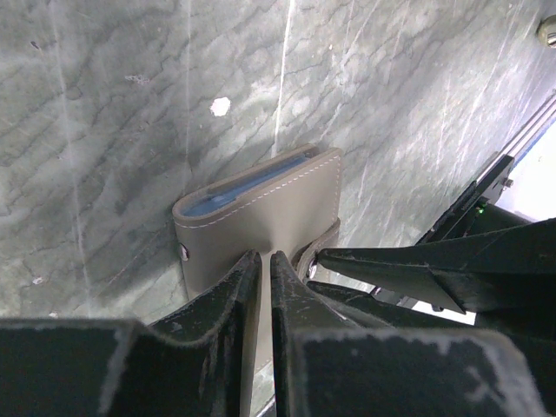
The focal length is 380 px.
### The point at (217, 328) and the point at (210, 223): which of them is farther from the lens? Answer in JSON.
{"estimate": "point at (210, 223)"}

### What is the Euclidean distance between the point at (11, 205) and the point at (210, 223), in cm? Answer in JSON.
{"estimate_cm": 5.5}

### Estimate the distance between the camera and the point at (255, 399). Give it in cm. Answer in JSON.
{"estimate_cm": 25.4}

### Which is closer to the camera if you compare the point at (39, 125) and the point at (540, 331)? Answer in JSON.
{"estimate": "point at (39, 125)"}

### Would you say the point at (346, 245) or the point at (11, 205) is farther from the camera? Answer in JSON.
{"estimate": "point at (346, 245)"}

